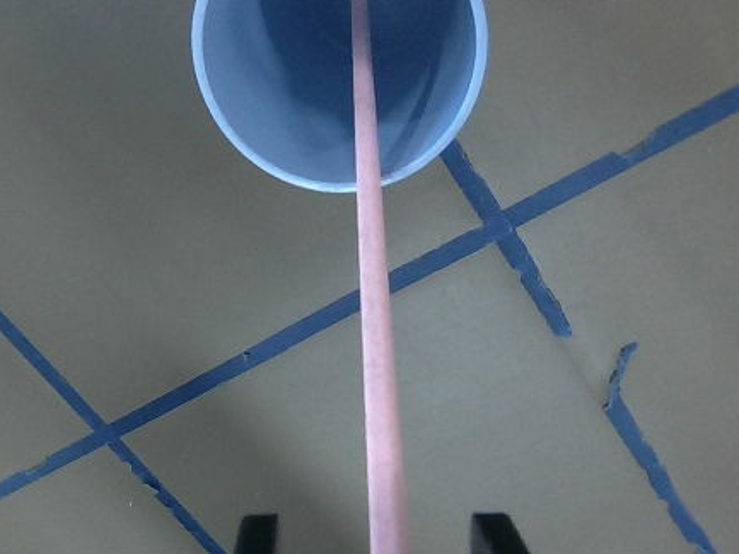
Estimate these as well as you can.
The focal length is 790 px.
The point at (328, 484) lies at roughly 427 millimetres from the camera.
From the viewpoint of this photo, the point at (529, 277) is 355 millimetres away.
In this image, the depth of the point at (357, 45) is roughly 249 millimetres.
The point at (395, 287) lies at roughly 364 millimetres from the camera.
